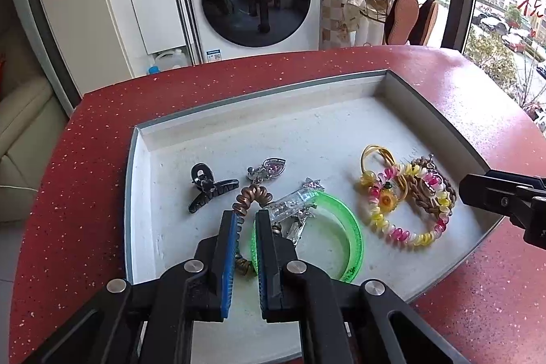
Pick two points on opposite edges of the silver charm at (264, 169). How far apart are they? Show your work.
True size ~ 3.4 cm
Opposite edges: (246, 176), (285, 163)
Size in pixels = sqrt((285 - 246)**2 + (176 - 163)**2) = 41 px
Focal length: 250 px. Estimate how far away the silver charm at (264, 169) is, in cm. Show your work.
Distance = focal length * true size / size in pixels = 250 * 3.4 / 41 = 20.7 cm
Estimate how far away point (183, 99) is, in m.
0.31
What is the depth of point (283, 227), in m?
0.17
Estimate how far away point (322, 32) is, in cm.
118.2
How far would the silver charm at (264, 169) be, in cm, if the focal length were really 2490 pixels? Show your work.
Distance = focal length * true size / size in pixels = 2490 * 3.4 / 41 = 206.5 cm
